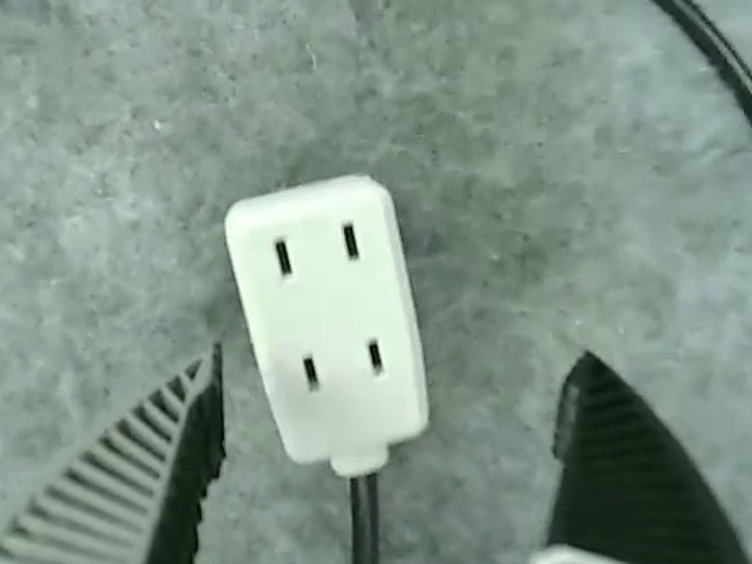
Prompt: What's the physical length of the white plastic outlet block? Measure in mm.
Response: 53

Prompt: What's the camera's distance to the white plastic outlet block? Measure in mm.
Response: 121

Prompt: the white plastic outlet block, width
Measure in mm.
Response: 27

